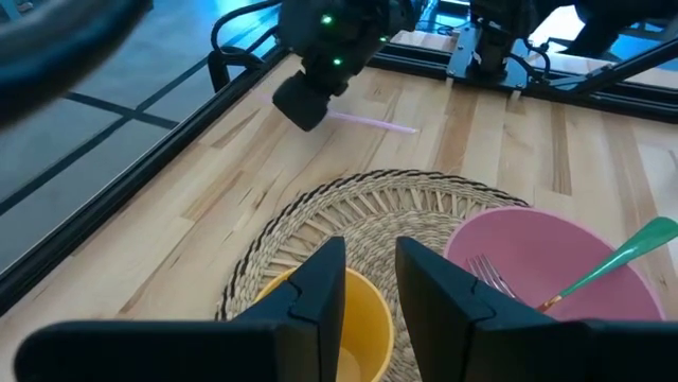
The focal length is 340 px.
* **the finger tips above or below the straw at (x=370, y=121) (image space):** below
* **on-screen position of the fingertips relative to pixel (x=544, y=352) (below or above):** above
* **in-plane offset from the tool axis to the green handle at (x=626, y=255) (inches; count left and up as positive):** -8.1, -3.0
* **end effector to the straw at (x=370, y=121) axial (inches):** 16.9
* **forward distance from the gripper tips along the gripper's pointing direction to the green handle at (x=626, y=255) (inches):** 5.2
